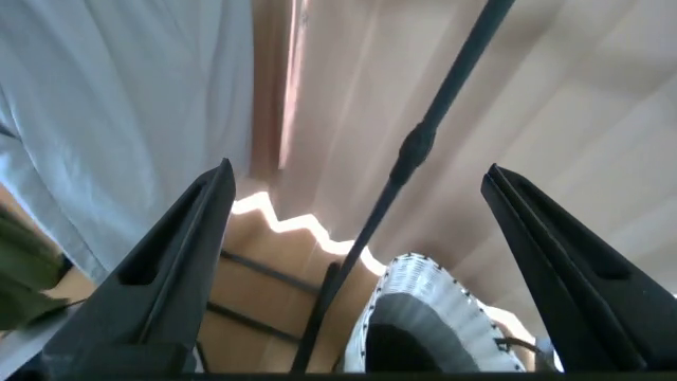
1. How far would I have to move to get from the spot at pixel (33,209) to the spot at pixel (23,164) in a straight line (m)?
0.072
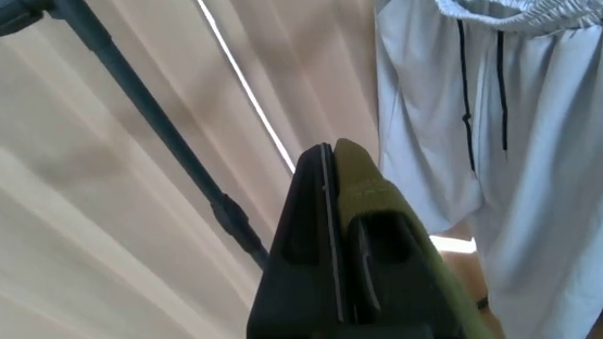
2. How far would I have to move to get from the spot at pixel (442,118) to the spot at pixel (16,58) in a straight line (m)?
0.569
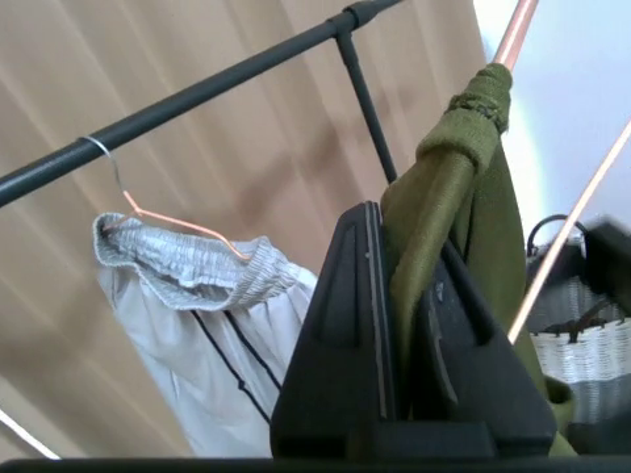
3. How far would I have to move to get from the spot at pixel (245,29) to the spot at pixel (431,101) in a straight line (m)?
0.527
